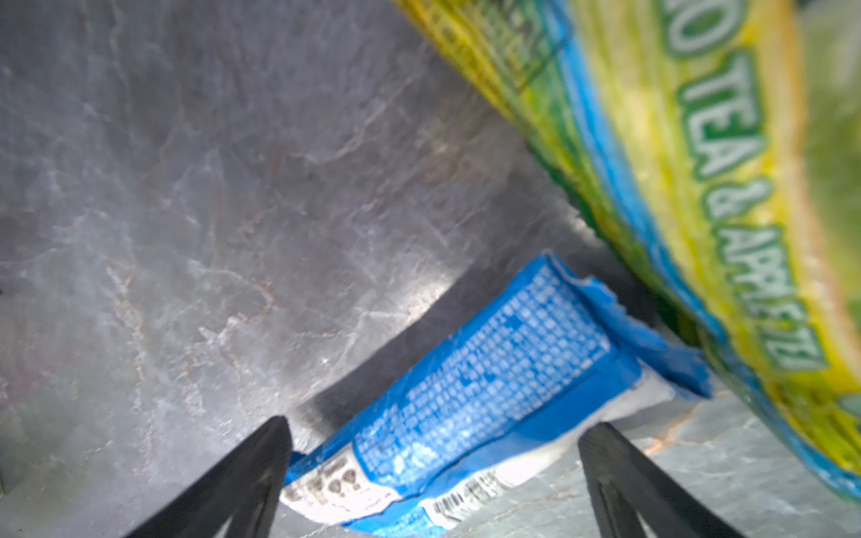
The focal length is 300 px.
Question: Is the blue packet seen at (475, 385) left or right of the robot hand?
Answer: Right

